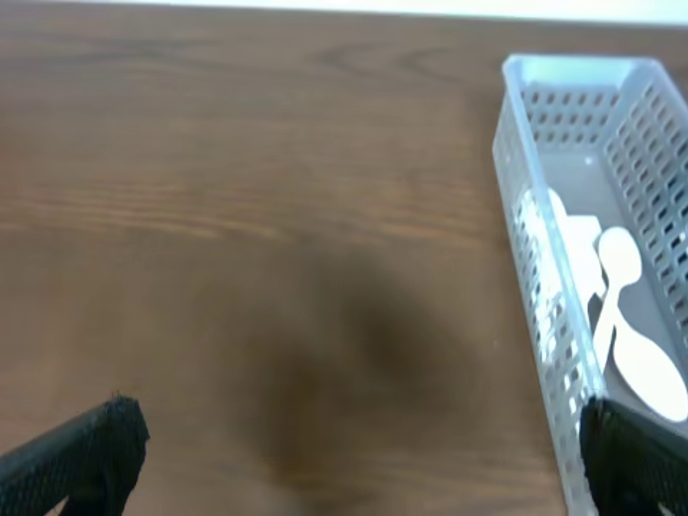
### What's the range from the camera to pixel (x=641, y=267) (millimeters)? Roughly is fine. Leave out the unit.
359

### What's the range from the camera to pixel (x=496, y=141) (millimeters)? Roughly is fine. Leave out the unit.
416

### What's the range from the camera to pixel (x=270, y=189) (millimeters)? Roughly is fine. Leave out the unit.
409

### What's the range from the camera to pixel (x=232, y=149) (millimeters)? Roughly is fine. Leave out the unit.
438

### What's the range from the camera to pixel (x=459, y=42) (millimeters)? Roughly is fine. Leave out the unit.
540

### What's the range from the camera to pixel (x=5, y=184) (millimeters)? Roughly is fine. Leave out the unit.
412

### Is pixel (x=274, y=483) more distant from the camera than 700 mm? (Y/N)
N

